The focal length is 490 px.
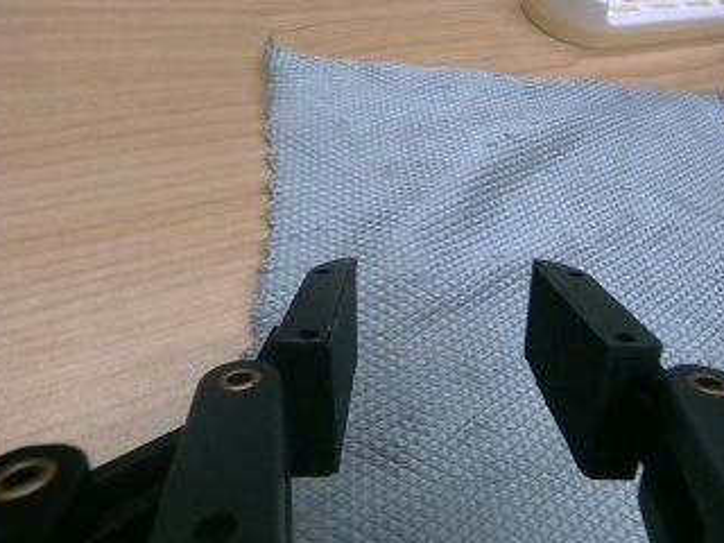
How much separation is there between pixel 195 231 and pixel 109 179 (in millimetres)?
35

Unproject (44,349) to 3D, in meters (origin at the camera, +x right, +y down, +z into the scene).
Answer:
(-0.079, 0.020, 0.128)

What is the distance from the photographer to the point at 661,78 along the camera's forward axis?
25.2cm

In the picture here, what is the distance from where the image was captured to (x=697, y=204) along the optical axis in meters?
0.192

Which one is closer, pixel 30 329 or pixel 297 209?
pixel 30 329

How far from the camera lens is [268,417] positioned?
0.061 meters

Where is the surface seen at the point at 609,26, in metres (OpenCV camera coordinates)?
(0.131, -0.130, 0.249)

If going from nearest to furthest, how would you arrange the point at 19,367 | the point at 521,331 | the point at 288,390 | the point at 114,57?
the point at 288,390 → the point at 19,367 → the point at 521,331 → the point at 114,57

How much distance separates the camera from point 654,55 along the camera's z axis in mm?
266

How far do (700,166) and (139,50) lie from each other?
0.805ft

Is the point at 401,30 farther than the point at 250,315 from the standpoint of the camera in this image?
Yes

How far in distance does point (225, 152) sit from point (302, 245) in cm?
4.9

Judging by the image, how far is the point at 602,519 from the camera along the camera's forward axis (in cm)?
11.9

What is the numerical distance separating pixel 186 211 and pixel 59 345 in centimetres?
5.3

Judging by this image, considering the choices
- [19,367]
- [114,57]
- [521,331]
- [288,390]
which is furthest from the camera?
[114,57]

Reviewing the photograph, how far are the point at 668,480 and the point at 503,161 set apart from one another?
14.9 cm

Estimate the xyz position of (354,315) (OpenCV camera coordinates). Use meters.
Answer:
(-0.001, 0.009, 0.099)

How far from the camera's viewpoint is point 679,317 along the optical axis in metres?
0.157

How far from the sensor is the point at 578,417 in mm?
78

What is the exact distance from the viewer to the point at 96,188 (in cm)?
16.0

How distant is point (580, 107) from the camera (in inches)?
8.70

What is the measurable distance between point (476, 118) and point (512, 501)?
0.491 feet

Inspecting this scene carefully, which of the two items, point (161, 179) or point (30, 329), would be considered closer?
point (30, 329)
